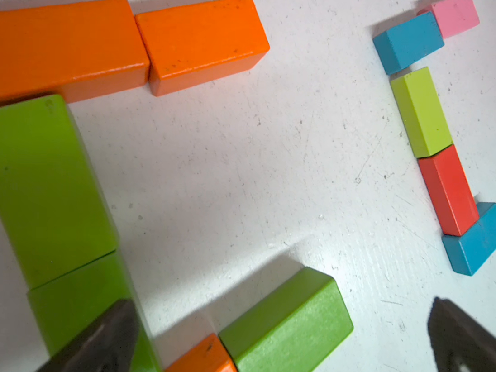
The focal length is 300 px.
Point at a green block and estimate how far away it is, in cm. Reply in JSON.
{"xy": [285, 336], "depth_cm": 14.0}
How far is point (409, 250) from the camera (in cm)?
21.9
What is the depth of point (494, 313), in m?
0.253
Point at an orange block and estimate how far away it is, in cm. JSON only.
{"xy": [71, 51], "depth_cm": 11.6}
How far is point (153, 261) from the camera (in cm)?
14.5
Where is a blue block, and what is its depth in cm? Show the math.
Location: (409, 41)
Opposite edges: (401, 24), (417, 60)
Apparent size = √((417 − 401)² + (60 − 24)²) = 39 px
Actual size ≈ 2.8 cm
Depth = focal length × actual size ÷ apparent size = 300 × 2.8 ÷ 39 = 21.5 cm
